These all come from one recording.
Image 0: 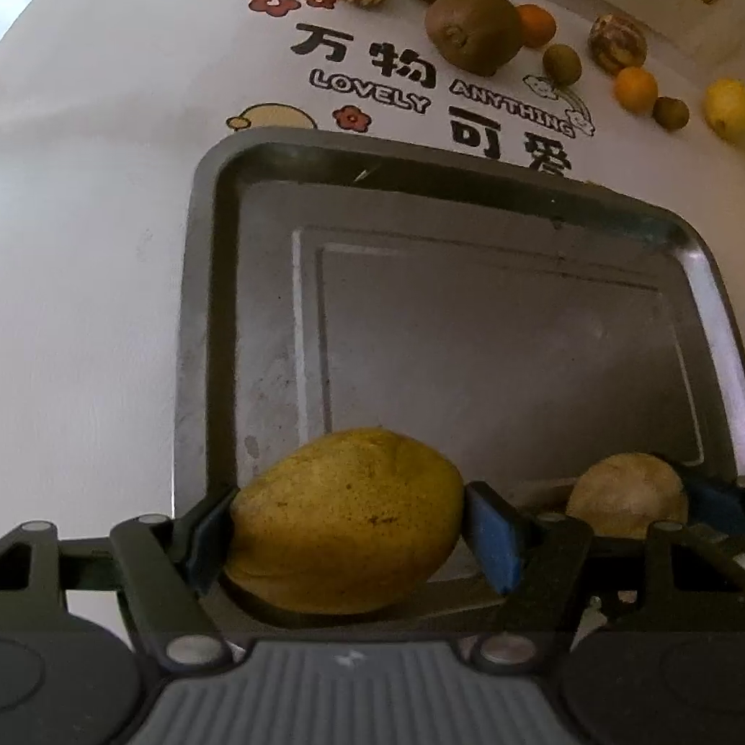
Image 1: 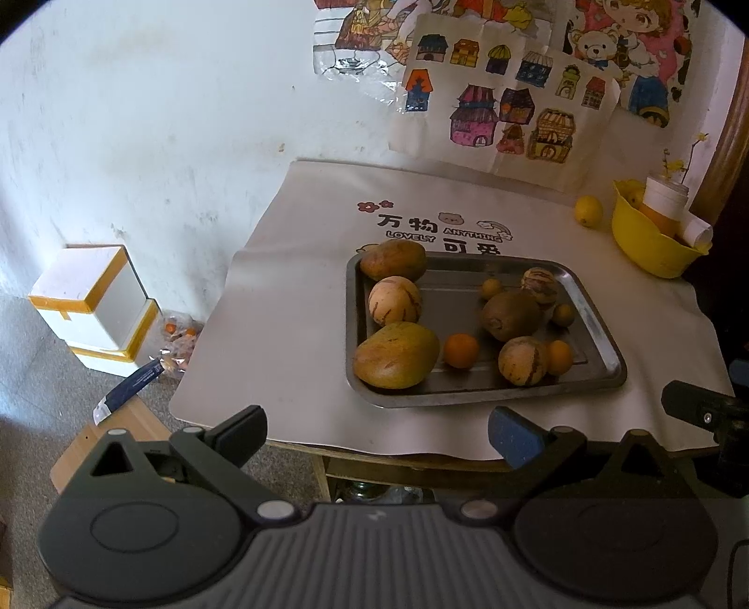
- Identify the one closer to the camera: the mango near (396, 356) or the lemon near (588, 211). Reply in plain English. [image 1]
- I'd say the mango.
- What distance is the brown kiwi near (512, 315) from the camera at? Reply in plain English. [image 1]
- Approximately 0.317 meters.
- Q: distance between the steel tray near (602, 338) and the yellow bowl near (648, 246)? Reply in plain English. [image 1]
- Estimated: 0.228 meters.
